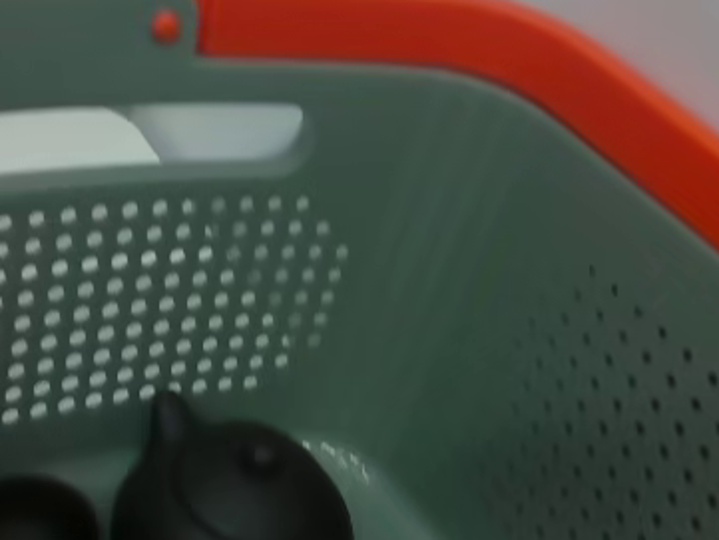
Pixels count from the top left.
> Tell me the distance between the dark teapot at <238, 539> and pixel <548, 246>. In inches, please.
roughly 5.2 inches
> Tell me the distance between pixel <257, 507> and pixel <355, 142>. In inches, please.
roughly 4.7 inches
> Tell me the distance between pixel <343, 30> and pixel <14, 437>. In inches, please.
roughly 6.9 inches
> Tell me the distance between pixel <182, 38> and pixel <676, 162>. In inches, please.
roughly 5.6 inches
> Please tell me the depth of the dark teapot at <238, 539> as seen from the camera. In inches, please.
roughly 14.5 inches
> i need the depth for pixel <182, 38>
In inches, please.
roughly 13.2 inches
